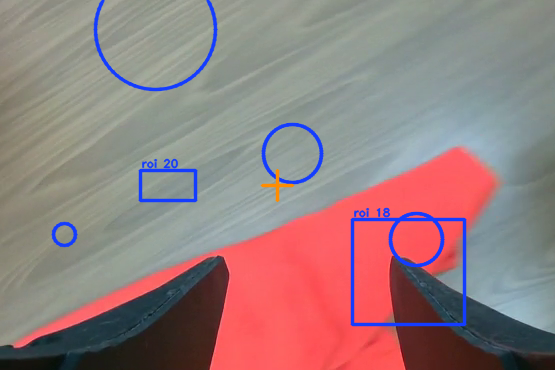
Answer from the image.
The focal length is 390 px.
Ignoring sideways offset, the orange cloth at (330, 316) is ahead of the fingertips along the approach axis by 0.06 metres.
